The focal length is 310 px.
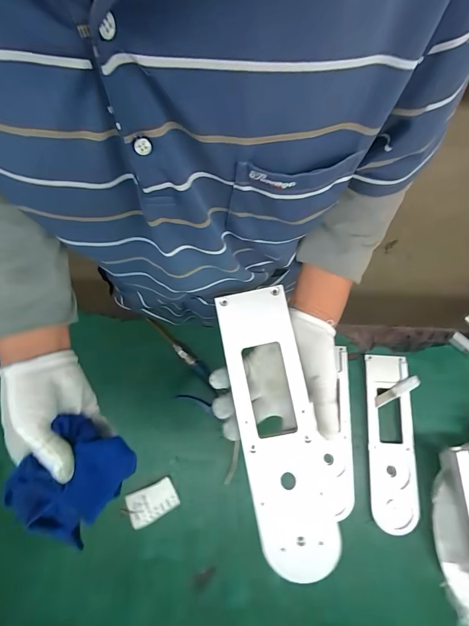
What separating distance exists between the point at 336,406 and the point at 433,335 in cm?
42.4

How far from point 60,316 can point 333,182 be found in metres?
0.314

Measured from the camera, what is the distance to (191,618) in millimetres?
504

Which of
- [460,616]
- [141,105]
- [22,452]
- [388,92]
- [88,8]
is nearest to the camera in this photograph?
[88,8]

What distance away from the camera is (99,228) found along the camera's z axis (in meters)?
0.291

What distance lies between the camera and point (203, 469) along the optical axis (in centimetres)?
56.5

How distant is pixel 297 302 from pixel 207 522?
1.387ft

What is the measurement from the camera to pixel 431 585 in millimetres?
505

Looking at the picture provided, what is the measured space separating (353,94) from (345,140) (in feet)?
0.091

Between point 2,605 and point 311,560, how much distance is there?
58.5 cm

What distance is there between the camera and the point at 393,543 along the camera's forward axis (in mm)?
522

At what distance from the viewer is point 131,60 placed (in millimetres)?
155

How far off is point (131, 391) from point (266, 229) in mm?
493

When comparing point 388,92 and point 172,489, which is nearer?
point 388,92

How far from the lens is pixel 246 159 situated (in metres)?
0.215

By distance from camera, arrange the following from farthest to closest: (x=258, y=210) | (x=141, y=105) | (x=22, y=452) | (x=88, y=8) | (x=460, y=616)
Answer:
(x=460, y=616) > (x=22, y=452) > (x=258, y=210) > (x=141, y=105) > (x=88, y=8)

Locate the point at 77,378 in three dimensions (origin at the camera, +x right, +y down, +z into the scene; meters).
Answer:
(-0.171, 0.071, 0.340)

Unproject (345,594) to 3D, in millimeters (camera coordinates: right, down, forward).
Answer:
(181, 458, 509)

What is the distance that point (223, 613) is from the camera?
1.667 feet

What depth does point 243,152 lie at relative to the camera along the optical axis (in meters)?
0.211

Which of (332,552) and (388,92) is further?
(332,552)

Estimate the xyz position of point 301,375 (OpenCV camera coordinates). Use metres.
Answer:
(0.074, 0.069, 0.346)

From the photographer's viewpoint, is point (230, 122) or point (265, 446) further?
point (265, 446)
